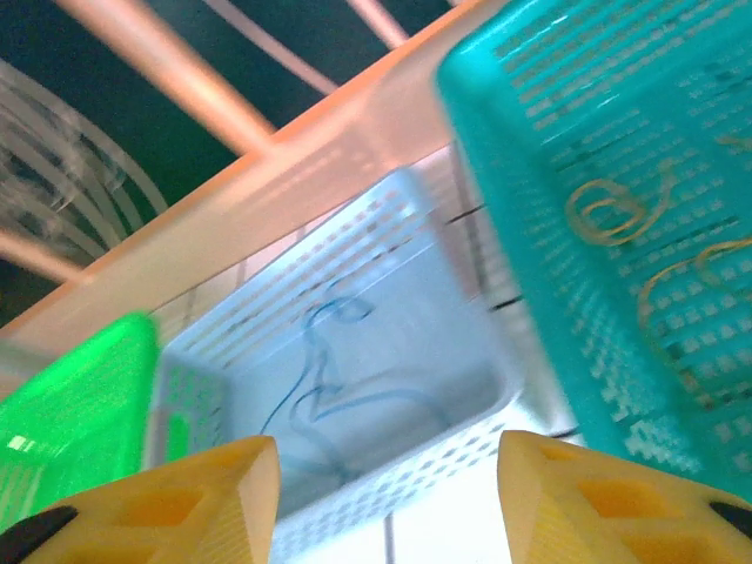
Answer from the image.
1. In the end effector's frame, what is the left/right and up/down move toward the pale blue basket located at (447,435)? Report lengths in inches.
1.3 in right / 3.8 in down
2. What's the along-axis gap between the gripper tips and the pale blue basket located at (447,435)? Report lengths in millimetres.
approx. 105 mm
